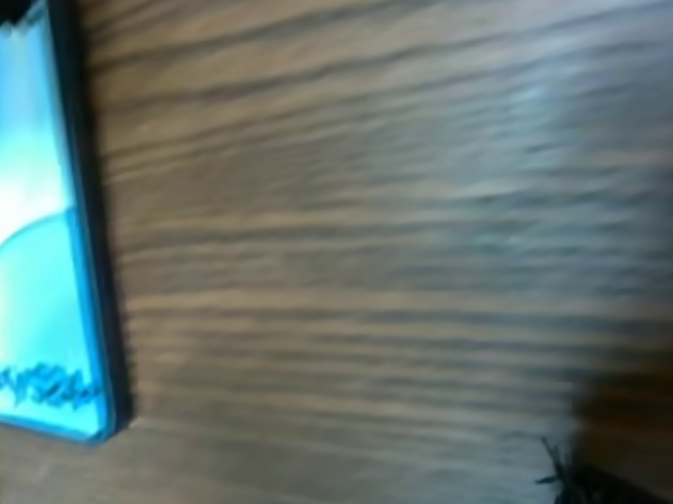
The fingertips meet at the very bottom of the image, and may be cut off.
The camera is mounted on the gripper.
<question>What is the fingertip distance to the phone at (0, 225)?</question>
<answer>Something like 0.100 meters.</answer>
